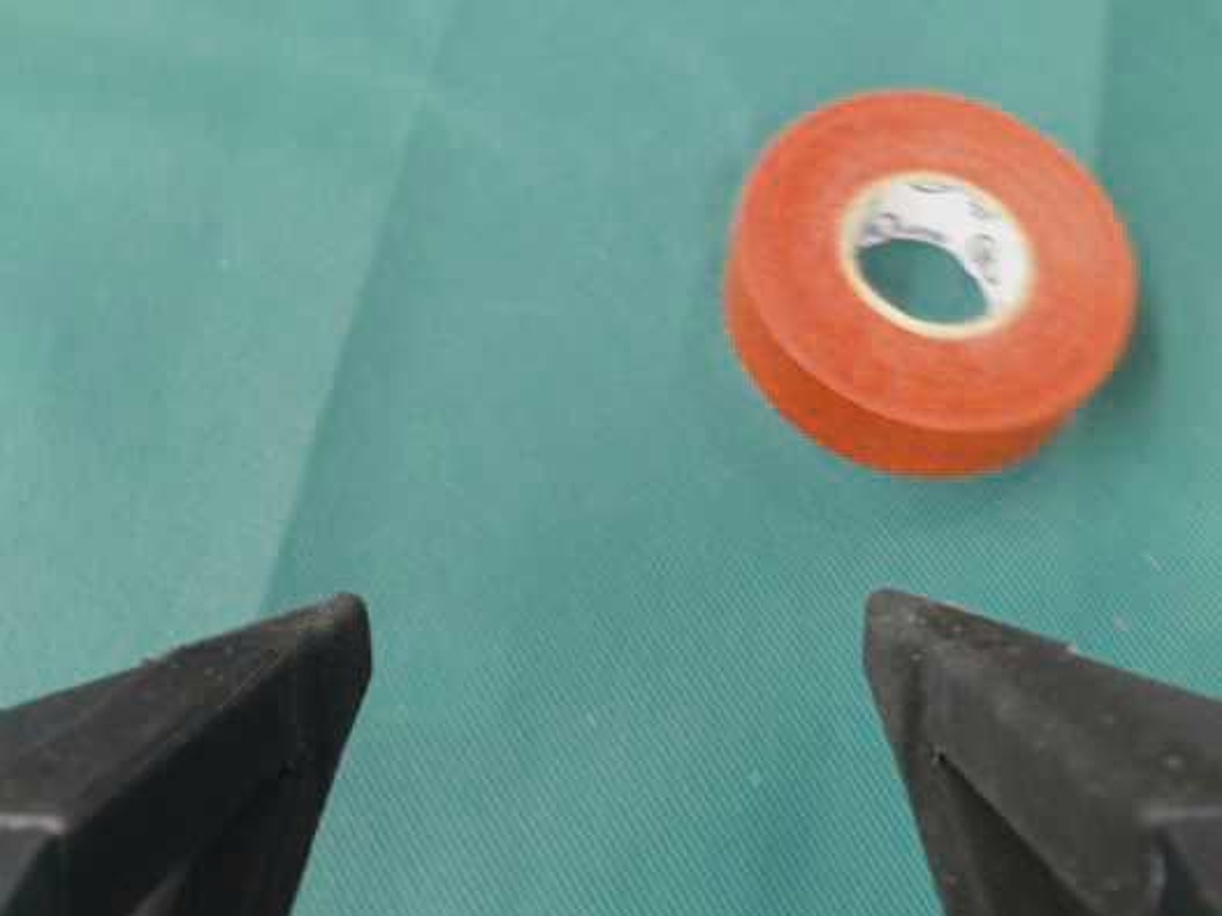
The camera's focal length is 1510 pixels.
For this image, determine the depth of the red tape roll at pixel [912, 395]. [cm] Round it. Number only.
26
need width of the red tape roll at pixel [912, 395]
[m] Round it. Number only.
0.07
